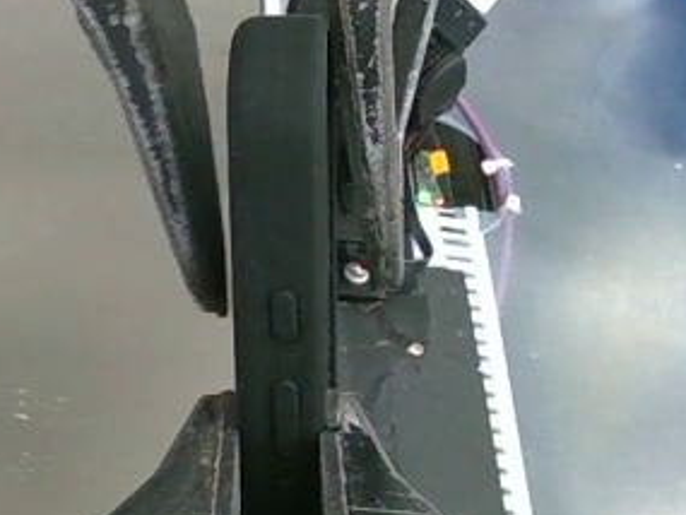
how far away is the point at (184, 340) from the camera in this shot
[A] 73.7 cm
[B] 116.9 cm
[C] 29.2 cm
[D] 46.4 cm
D

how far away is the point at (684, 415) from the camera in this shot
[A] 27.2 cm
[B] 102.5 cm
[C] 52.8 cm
C

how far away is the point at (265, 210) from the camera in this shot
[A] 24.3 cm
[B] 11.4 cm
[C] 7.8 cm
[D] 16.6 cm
B

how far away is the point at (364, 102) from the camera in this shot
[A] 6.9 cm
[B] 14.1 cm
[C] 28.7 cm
B

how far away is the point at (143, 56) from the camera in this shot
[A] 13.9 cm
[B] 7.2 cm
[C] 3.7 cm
A

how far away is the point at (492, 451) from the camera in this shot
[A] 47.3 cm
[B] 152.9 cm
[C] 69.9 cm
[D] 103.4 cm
A

